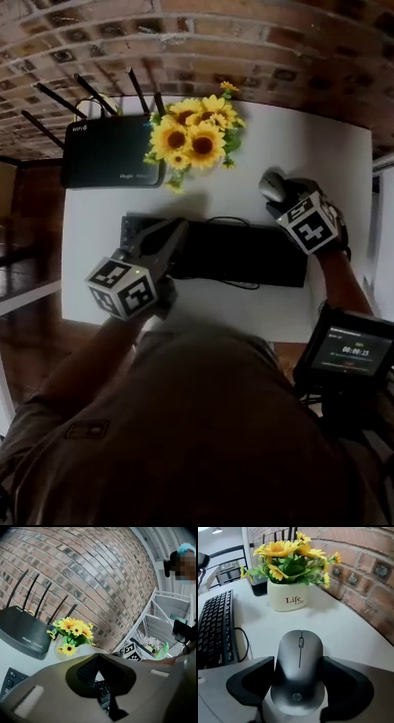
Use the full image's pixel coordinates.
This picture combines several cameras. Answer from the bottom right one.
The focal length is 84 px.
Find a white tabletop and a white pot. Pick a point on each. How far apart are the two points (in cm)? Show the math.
White tabletop: at (359, 628), depth ≈ 20.0 cm
White pot: at (286, 597), depth ≈ 20.4 cm
Difference across the image ≈ 21.4 cm
Depth difference = 20.4 - 20.0 = 0.4 cm
Straight-line distance = sqrt(difference across the image^2 + depth difference^2) = sqrt(21.4^2 + 0.4^2) = 21.4 cm
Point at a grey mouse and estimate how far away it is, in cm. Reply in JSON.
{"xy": [297, 670], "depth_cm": 7.6}
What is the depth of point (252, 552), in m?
1.28
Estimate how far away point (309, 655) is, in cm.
8.8
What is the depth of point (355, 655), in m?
0.15
